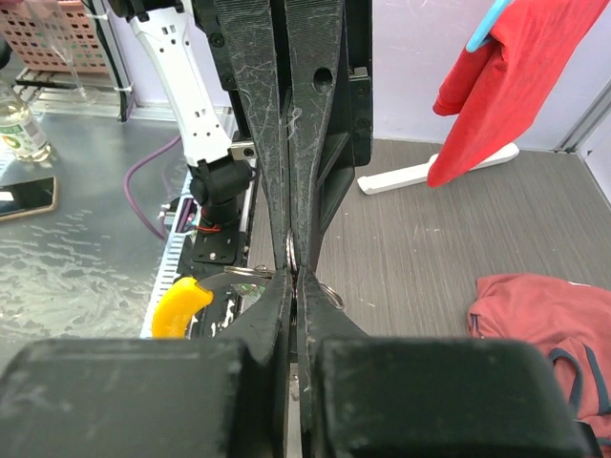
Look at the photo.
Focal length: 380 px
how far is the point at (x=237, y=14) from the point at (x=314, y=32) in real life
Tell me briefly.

I'd say 3.1 cm.

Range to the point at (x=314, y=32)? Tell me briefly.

I'd say 14.1 cm.

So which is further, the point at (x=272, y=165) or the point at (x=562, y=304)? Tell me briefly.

It would be the point at (x=562, y=304).

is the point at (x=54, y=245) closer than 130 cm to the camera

yes

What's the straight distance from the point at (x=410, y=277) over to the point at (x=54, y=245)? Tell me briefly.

They're about 58.3 cm apart.

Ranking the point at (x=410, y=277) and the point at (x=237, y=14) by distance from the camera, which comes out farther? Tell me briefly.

That would be the point at (x=410, y=277).

